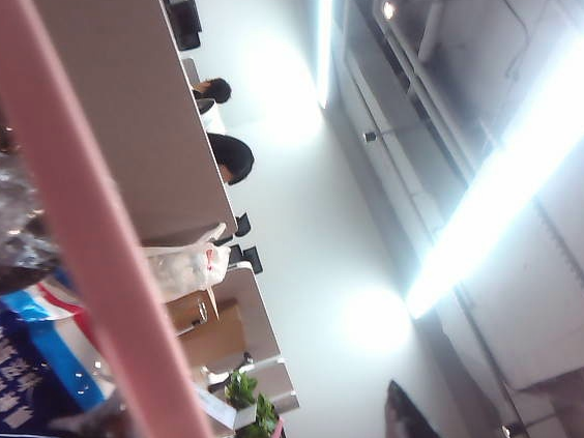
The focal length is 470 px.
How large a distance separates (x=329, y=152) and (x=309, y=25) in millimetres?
1701

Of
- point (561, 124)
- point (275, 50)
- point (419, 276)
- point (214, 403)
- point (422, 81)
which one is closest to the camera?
point (214, 403)

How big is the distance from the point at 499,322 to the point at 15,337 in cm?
393.2

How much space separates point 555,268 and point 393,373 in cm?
251.5

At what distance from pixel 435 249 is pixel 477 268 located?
742mm

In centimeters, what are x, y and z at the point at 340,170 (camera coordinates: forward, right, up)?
(577.9, 59.6, 60.3)

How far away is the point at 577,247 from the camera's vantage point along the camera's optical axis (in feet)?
8.36

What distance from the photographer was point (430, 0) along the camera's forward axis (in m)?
4.11

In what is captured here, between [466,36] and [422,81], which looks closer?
[466,36]

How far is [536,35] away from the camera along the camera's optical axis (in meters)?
2.92

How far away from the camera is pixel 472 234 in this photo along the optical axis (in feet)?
11.85

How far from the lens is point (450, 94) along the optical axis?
4186 mm

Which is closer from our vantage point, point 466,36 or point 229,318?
point 229,318

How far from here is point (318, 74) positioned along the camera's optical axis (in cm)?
631.2

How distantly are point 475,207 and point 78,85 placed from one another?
3301 mm

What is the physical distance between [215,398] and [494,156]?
96.44 inches

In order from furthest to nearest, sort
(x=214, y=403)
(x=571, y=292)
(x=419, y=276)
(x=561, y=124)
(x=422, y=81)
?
(x=419, y=276)
(x=422, y=81)
(x=571, y=292)
(x=561, y=124)
(x=214, y=403)

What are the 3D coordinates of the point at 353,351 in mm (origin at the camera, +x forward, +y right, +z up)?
(4941, 647, -1390)

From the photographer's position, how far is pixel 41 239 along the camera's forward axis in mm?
195

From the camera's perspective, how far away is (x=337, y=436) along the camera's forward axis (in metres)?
4.64

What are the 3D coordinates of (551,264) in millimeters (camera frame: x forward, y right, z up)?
(2798, 1561, -274)

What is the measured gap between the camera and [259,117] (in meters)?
6.09

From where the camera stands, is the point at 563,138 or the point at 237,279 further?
the point at 563,138
